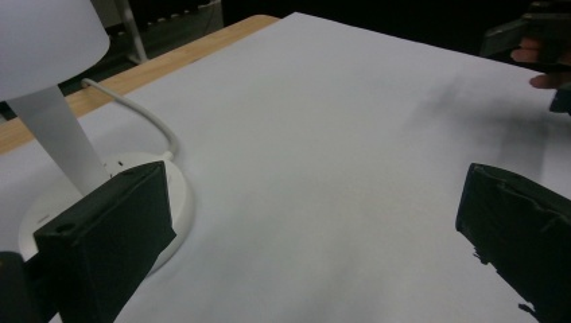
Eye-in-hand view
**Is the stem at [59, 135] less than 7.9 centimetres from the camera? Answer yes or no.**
No.

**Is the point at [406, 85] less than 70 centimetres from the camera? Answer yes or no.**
Yes.

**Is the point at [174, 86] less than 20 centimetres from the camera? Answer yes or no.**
No.

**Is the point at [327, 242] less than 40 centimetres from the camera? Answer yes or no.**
Yes.

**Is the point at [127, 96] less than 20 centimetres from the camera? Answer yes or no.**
No.

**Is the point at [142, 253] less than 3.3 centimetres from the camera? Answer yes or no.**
No.

